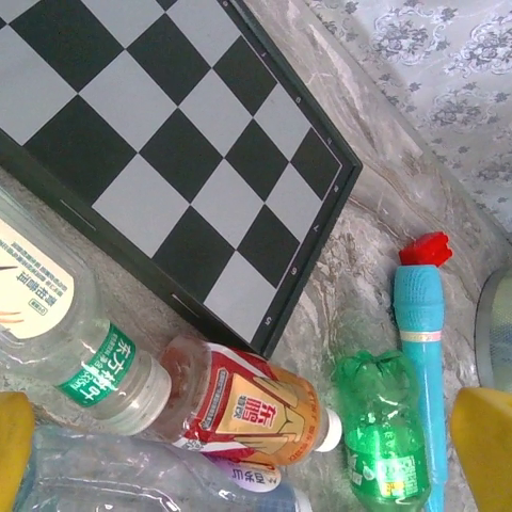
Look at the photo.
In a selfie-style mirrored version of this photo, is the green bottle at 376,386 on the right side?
no
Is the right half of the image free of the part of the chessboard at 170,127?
yes
